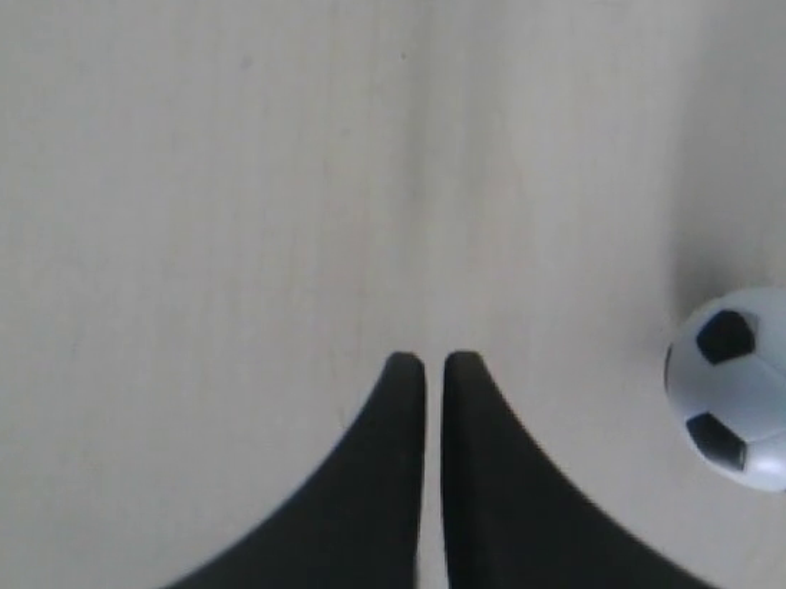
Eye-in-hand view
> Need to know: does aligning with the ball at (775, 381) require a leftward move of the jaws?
no
